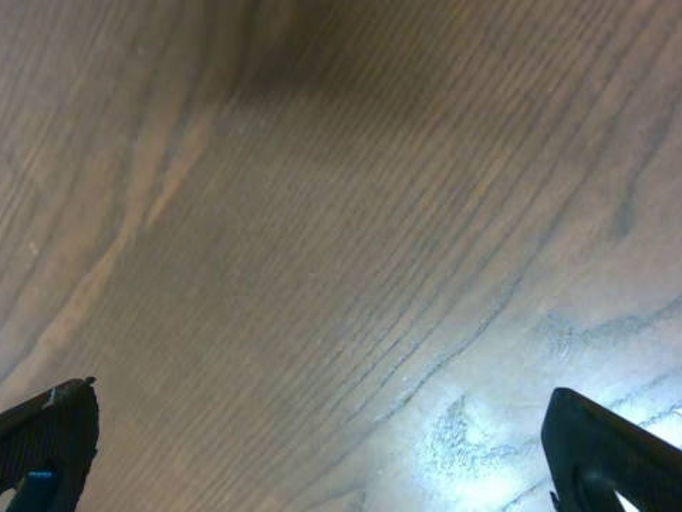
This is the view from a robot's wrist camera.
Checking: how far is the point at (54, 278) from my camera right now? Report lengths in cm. 27.0 cm
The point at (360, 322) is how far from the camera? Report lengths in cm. 23.3 cm
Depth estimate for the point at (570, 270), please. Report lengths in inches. 8.2 in
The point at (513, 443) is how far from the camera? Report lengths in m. 0.225 m
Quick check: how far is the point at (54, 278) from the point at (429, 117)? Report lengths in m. 0.235 m
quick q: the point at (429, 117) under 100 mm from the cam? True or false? false
